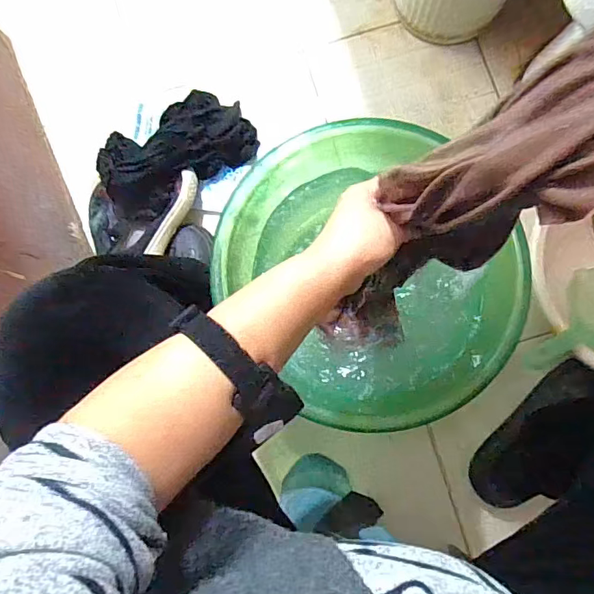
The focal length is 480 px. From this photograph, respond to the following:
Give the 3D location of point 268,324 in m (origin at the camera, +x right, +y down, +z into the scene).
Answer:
(-0.019, 0.018, 0.313)

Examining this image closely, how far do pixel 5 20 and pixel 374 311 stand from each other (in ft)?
2.84

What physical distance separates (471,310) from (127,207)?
0.53 m

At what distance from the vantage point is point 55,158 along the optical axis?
2.741 feet

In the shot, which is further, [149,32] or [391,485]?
[149,32]

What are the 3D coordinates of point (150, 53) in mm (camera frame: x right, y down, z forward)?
(-269, -447, 877)

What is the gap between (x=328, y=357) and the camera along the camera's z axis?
2.012 feet

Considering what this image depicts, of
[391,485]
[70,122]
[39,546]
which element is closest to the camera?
[39,546]

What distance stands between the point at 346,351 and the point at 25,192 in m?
0.48

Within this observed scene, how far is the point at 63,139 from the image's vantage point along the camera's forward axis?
837 millimetres

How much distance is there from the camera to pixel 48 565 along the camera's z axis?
19.4 cm

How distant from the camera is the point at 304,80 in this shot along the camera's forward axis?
33.61 inches

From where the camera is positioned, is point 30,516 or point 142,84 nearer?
point 30,516

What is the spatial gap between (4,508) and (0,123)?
639 millimetres

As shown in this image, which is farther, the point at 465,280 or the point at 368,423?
the point at 465,280

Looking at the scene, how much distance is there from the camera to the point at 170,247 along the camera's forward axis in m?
0.74

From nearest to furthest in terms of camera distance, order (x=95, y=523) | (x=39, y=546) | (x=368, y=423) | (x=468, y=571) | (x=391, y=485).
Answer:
(x=39, y=546) → (x=95, y=523) → (x=468, y=571) → (x=368, y=423) → (x=391, y=485)

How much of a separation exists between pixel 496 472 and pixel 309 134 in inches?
21.41

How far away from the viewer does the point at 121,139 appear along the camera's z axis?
0.82 metres

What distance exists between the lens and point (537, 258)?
68.6cm

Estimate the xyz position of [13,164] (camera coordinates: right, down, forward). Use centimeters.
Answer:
(-38.7, -18.1, 65.3)

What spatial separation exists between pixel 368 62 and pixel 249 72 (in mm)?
213

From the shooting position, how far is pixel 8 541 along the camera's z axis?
0.20 meters
